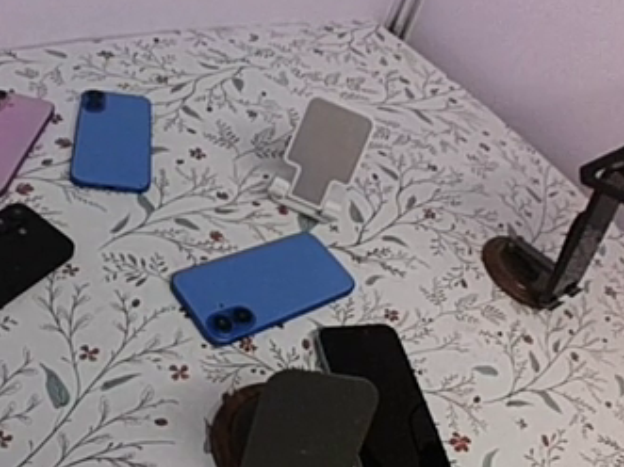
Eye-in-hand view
(1) Say the depth of the surface at x=385, y=211. Give it in centimeters. Roughly is fine.
Solution: about 64 cm
(2) Do you think the surface at x=253, y=439 or the surface at x=147, y=268 is closer to the camera?
Solution: the surface at x=253, y=439
(3) In this picture, how far from the camera is the surface at x=129, y=388 (centimeters)? Roughly is fine.
Solution: about 40 cm
